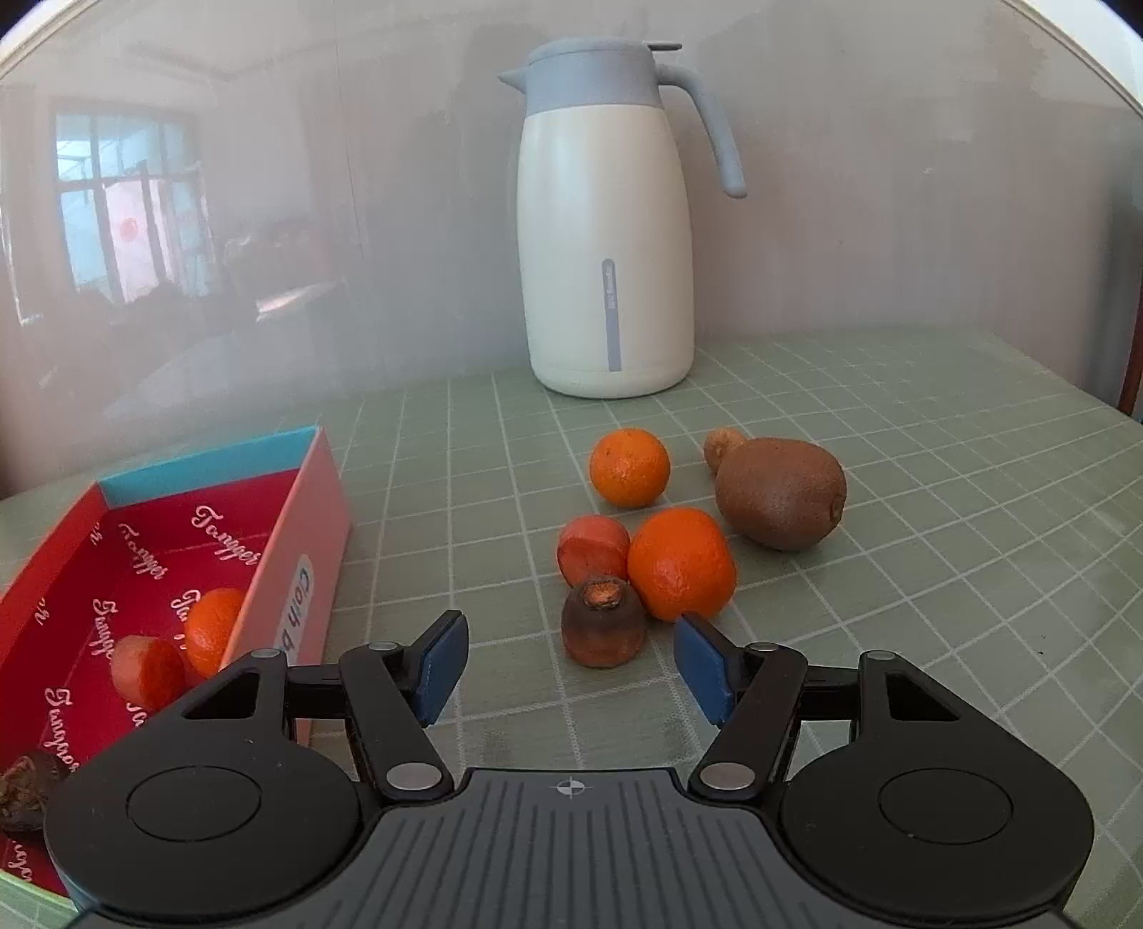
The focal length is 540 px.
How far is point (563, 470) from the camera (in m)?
0.29
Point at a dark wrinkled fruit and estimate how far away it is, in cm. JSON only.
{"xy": [605, 617], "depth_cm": 17.0}
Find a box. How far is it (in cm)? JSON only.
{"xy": [256, 517], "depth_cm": 25.5}
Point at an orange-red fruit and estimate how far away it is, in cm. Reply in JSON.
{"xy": [593, 547], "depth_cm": 19.6}
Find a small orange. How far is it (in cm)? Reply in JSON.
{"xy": [629, 466], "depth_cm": 24.0}
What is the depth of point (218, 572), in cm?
23.4
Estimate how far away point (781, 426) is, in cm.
31.6
